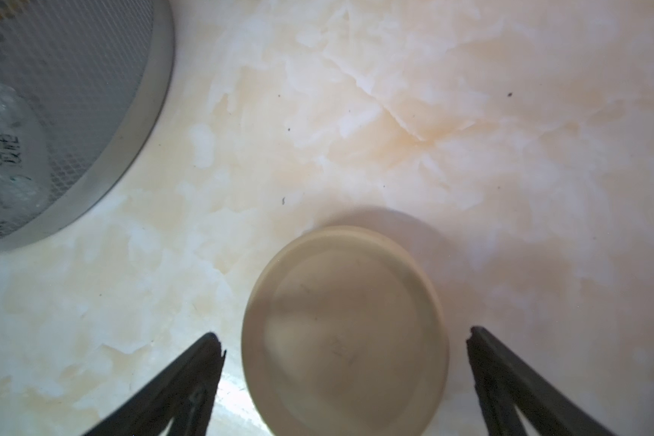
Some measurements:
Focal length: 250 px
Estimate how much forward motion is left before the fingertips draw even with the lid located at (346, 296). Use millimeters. 15
